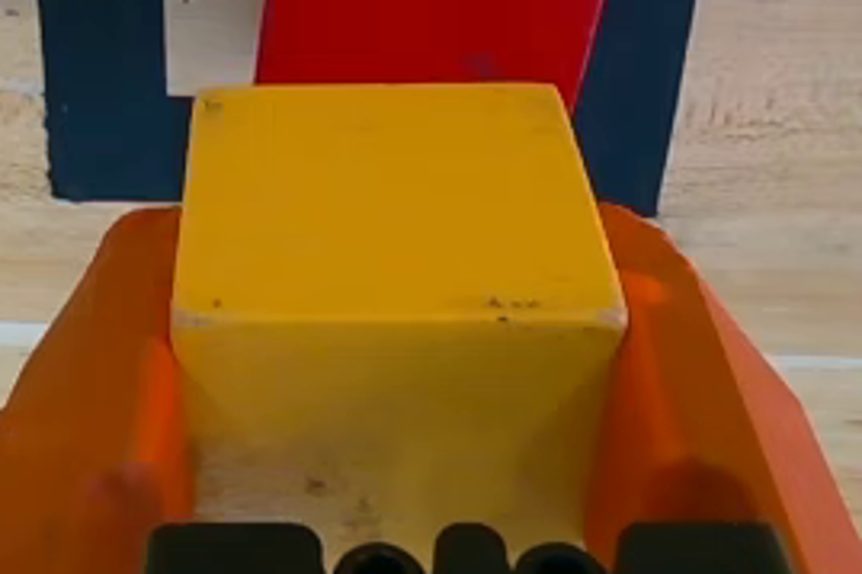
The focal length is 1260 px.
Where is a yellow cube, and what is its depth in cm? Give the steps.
Position in the image: (395, 306)
Edges: (174, 320), (623, 320)
Span in the image = 623 − 174 = 449 px
True span ≈ 4.2 cm
Distance = focal length × true span ÷ span in the image = 1260 × 4.2 ÷ 449 = 11.8 cm
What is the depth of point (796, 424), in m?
0.109
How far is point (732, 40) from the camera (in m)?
0.194
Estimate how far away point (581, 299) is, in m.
0.118
